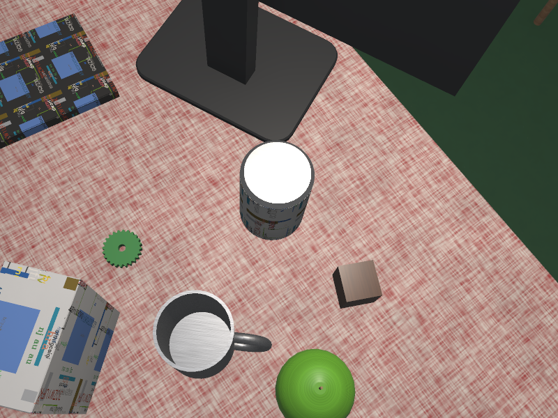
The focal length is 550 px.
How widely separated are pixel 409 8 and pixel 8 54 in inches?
19.06

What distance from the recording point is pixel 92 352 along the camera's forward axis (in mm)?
522

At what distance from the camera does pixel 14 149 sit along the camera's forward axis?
646mm

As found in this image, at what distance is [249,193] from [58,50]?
339 mm

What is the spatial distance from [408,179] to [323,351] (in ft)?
0.805

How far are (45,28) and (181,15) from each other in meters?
0.170

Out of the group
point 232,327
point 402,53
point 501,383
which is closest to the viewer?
point 232,327

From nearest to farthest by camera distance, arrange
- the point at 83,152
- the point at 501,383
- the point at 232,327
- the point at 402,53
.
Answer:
the point at 232,327
the point at 402,53
the point at 501,383
the point at 83,152

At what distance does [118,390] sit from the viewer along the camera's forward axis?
1.843 feet

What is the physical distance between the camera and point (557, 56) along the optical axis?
1.919m

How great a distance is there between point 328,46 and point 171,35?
203 millimetres

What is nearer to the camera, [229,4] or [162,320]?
[162,320]

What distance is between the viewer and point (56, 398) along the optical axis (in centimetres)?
45.3

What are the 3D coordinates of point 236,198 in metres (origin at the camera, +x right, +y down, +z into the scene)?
(-0.049, -0.012, 0.644)

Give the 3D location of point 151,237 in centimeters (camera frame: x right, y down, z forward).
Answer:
(-14.4, 3.3, 62.0)

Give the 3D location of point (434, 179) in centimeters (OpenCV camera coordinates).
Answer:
(18.9, -3.6, 67.0)

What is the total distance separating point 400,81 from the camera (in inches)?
72.36

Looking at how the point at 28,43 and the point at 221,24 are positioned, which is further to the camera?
the point at 28,43

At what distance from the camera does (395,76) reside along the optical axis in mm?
1844

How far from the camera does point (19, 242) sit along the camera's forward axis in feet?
1.995

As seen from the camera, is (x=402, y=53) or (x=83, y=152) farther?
(x=83, y=152)

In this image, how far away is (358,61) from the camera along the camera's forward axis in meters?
0.723

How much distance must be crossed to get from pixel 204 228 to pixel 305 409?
23.1 centimetres
